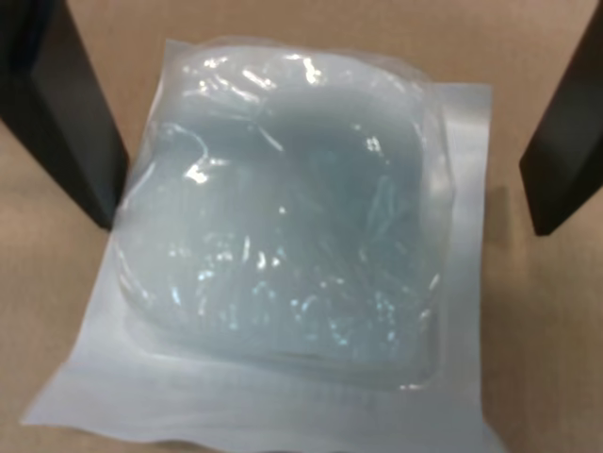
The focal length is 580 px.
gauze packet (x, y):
(284, 245)
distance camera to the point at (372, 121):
9.6 cm
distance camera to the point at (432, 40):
14.1 cm
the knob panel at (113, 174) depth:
No knob panel in view
